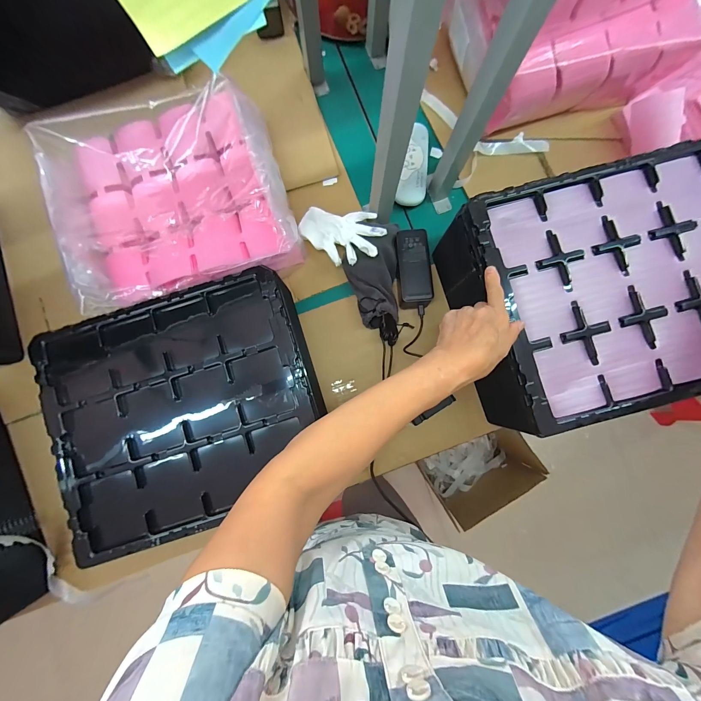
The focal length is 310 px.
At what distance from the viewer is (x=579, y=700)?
0.600ft

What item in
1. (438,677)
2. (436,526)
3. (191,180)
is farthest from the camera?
(436,526)

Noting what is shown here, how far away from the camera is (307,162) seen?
1.871 feet

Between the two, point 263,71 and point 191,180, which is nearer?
point 191,180

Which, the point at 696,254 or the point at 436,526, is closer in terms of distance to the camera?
the point at 696,254

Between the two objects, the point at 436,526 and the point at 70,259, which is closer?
the point at 70,259

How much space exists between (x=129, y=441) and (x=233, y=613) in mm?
365

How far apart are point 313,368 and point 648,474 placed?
1.457 metres

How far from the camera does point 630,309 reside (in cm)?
41.4

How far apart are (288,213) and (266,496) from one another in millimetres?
425

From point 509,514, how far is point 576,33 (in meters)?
1.440

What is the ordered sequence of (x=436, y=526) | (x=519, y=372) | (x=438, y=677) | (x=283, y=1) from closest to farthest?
(x=438, y=677)
(x=519, y=372)
(x=283, y=1)
(x=436, y=526)

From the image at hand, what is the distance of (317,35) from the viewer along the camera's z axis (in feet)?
1.705

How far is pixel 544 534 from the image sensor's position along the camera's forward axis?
3.951ft

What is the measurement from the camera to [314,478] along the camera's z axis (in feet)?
0.887

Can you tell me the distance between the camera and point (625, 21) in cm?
45.2

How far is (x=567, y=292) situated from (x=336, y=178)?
17.23 inches

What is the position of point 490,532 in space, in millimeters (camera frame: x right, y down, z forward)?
(563, 733, 1231)

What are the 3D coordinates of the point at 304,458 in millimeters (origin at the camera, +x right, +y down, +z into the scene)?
(-42, 98, 277)

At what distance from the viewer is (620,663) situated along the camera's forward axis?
0.192 m

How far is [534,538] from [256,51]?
5.653 ft

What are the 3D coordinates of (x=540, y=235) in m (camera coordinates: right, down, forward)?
(0.267, -0.161, 0.429)

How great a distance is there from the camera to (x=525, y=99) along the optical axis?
0.487 metres
